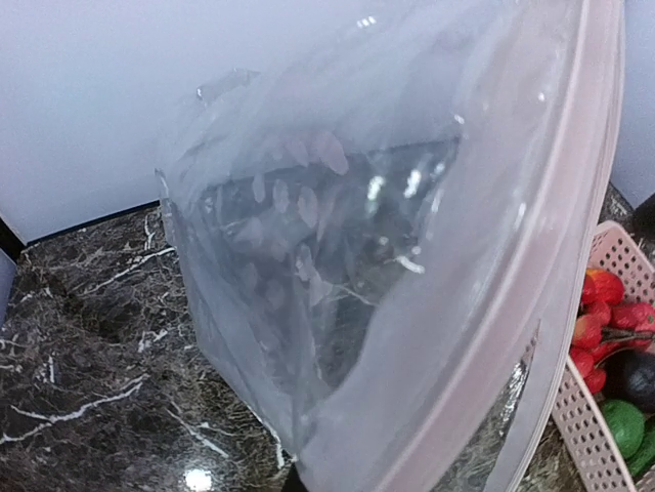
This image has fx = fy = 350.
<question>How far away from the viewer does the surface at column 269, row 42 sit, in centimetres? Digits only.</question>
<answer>40.6</answer>
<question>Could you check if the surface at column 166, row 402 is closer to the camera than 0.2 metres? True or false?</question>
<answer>false</answer>
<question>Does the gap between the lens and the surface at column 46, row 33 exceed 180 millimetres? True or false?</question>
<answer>true</answer>
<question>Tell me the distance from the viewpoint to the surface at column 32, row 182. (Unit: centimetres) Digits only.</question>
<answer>44.1</answer>
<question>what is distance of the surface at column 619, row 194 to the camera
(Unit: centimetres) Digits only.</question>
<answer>49.0</answer>
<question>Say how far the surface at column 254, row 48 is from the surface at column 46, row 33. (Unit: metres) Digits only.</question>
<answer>0.285</answer>
